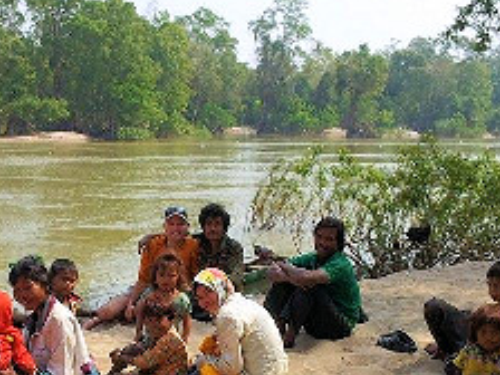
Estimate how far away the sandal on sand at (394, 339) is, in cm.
634.6
